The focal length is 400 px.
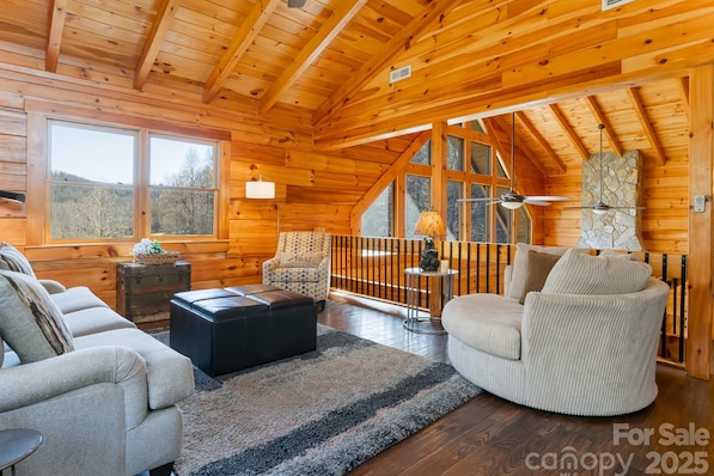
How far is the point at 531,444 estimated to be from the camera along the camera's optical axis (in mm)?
2087

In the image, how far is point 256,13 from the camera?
4214mm

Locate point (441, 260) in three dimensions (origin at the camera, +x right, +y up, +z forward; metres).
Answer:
(1.01, -0.26, 4.75)

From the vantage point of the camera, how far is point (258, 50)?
502 centimetres

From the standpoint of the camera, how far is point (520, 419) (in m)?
2.35

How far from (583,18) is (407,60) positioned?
209 cm

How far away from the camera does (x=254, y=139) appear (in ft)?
19.1

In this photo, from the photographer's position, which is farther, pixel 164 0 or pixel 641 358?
pixel 164 0

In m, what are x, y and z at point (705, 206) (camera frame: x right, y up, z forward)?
(2.54, 0.23, 2.94)

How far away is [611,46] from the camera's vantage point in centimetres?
350

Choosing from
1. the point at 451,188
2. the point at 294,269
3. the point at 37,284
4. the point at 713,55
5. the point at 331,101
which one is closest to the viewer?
the point at 37,284

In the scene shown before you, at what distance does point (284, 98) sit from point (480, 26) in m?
2.90

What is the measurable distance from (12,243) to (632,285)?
5.41 m

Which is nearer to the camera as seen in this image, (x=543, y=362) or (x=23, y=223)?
(x=543, y=362)

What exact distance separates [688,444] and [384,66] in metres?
4.99

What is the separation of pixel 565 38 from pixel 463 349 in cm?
308

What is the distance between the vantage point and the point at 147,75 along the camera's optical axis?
4726mm

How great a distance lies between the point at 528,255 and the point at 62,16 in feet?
15.2

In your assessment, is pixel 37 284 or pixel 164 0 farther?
pixel 164 0

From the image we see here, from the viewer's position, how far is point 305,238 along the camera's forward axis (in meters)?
5.56

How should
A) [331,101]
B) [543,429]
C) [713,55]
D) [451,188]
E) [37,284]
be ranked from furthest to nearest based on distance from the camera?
[451,188]
[331,101]
[713,55]
[543,429]
[37,284]

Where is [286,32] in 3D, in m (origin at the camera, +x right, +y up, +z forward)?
(-0.86, 2.50, 4.86)

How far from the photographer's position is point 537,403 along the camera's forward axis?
7.96ft
